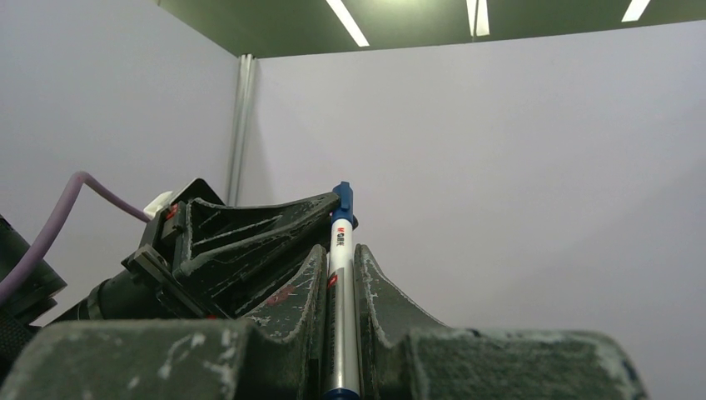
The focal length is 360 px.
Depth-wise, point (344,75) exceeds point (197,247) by 69cm.
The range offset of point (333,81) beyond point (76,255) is 26cm.
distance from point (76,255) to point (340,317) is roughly 71cm
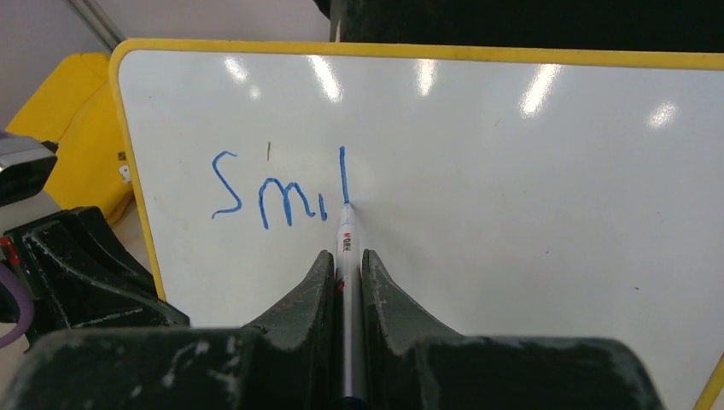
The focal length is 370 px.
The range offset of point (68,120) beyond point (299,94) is 29cm.
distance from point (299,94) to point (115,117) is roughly 39cm
